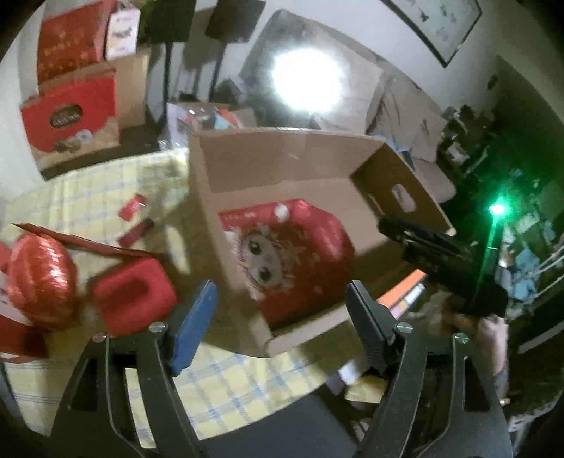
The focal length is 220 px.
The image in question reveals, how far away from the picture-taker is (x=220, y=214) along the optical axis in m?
0.251

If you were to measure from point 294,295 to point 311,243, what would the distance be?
7.8cm

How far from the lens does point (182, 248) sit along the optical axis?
0.251m

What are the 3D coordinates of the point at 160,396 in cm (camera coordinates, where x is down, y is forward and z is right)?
(4.9, 4.2, -3.5)

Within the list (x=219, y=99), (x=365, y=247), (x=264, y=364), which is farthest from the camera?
(x=219, y=99)

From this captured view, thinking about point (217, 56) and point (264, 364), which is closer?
point (264, 364)

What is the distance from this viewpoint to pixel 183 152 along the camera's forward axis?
1.099 ft

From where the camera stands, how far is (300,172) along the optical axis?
35.7 centimetres

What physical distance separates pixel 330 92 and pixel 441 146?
1.646 metres

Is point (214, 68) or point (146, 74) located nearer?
point (146, 74)

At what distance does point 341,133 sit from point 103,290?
14.71 inches

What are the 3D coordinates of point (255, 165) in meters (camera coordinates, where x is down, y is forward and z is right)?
(-0.089, 0.295, -0.033)

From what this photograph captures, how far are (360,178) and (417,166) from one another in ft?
4.164

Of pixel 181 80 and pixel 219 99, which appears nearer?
pixel 181 80

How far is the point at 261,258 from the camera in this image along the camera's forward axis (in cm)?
25.0

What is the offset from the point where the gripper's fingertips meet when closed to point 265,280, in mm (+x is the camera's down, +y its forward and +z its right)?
(23, 107, -15)

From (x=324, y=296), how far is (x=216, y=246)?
0.160m

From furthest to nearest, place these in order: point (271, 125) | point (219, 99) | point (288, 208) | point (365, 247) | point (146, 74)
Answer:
point (219, 99)
point (271, 125)
point (146, 74)
point (365, 247)
point (288, 208)

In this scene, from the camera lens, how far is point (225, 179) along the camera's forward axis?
0.290 metres

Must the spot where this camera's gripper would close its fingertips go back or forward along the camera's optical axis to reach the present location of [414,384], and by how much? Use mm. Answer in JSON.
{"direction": "back", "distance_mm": 87}

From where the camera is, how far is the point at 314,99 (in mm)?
547

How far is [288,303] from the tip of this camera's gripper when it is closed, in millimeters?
113

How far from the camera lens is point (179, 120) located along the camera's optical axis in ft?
1.853

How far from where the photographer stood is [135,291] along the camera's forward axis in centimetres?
15.4

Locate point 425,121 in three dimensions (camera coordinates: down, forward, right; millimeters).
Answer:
(-819, 1236, 1114)

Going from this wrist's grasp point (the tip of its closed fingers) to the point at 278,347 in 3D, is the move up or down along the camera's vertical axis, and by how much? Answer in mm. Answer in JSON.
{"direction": "down", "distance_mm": 43}

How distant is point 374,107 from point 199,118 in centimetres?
97.8
